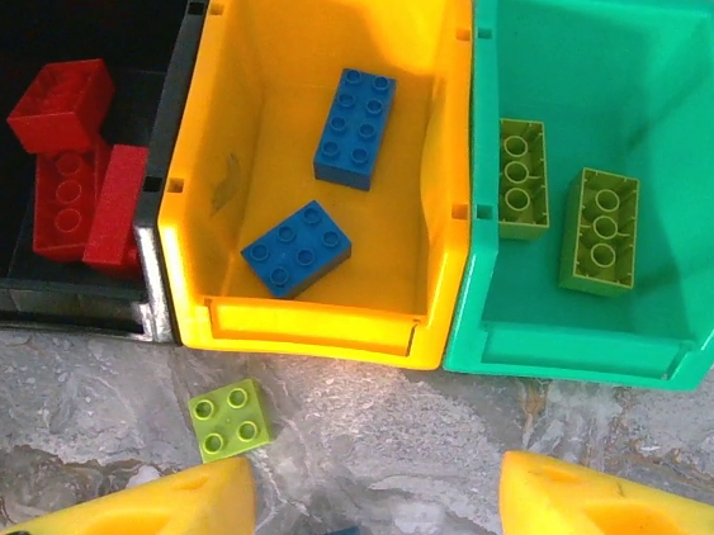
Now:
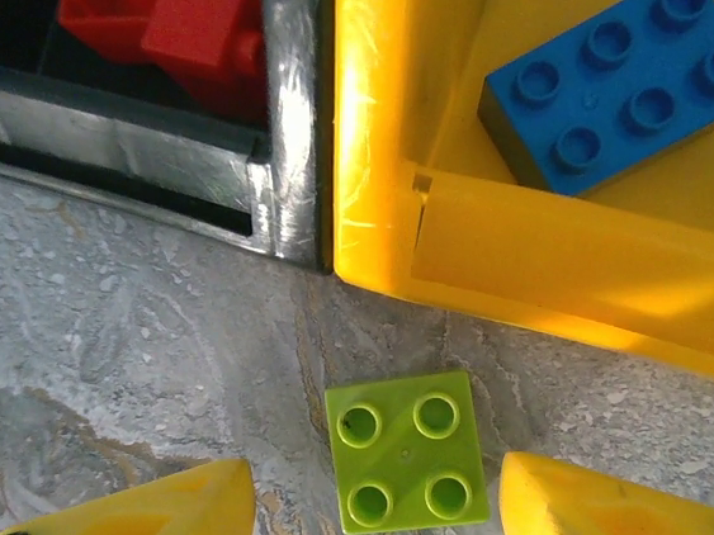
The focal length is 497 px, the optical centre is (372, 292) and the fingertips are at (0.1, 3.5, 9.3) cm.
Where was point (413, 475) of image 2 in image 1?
[232, 427]
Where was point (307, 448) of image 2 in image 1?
[185, 439]
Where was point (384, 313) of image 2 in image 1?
[217, 364]
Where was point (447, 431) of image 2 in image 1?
[242, 403]
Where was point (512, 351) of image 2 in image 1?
[280, 370]
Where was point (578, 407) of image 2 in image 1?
[314, 389]
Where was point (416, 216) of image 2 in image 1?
[208, 314]
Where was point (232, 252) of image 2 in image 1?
[133, 348]
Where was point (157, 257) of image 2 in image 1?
[91, 358]
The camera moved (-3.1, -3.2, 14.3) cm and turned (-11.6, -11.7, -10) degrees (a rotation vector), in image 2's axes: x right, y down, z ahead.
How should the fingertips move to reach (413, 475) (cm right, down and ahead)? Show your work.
Match in image 1: (232, 427)
Lens distortion: small
Corrected for the turn = (232, 427) rotated by (11.6, 11.7, 10) degrees = (328, 305)
Disparity in y = 305 - 475 = -170 px
Pixels from centre = 305 - 292 = 13 px
Depth = (focal length * move down - pixels from centre * move ahead) / disparity = (497 * (-3.2) - 13 * 14.3) / (-170) = (-1590.4 - 185.9) / (-170) = -1776.3 / (-170) = 10.4 cm
Right of the camera = (x - centre x) * depth / focal length = (413 - 372) * 10.4 / 497 = 0.9 cm
Down from the camera = (y - centre y) * depth / focal length = (475 - 292) * 10.4 / 497 = 3.8 cm
From the fingertips = (right, down, depth) - fingertips = (0.9, 3.8, 10.4) - (0.1, 3.5, 9.3) = (0.8, 0.3, 1.1) cm
Between the fingers? maybe
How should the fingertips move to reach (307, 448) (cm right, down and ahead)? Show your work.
Match in image 1: (185, 439)
Lens distortion: small
Corrected for the turn = (185, 439) rotated by (11.6, 11.7, 10) degrees = (286, 307)
Disparity in y = 307 - 448 = -141 px
Pixels from centre = 307 - 292 = 15 px
Depth = (focal length * move down - pixels from centre * move ahead) / disparity = (497 * (-3.2) - 15 * 14.3) / (-141) = (-1590.4 - 214.5) / (-141) = -1804.9 / (-141) = 12.8 cm
Right of the camera = (x - centre x) * depth / focal length = (307 - 372) * 12.8 / 497 = -1.7 cm
Down from the camera = (y - centre y) * depth / focal length = (448 - 292) * 12.8 / 497 = 4.0 cm
From the fingertips = (right, down, depth) - fingertips = (-1.7, 4.0, 12.8) - (0.1, 3.5, 9.3) = (-1.8, 0.5, 3.5) cm
Between the fingers? no
